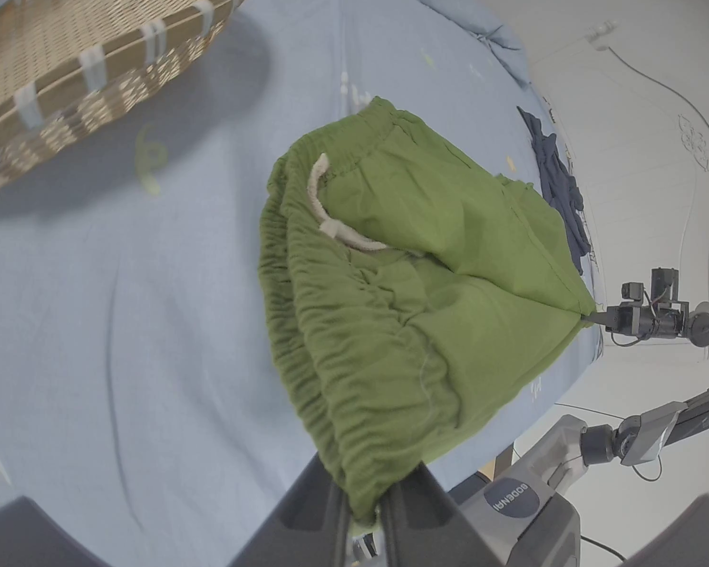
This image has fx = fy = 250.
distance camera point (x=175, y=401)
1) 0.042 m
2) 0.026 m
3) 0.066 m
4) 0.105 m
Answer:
4
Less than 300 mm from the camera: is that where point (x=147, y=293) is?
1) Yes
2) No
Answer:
1
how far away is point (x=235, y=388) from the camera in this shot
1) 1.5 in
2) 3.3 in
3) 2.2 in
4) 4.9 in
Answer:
4
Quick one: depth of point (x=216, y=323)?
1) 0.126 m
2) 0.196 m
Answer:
1
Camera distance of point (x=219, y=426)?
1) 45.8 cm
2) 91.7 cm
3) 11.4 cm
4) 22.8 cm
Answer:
3
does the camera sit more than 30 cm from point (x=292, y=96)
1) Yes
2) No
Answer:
2
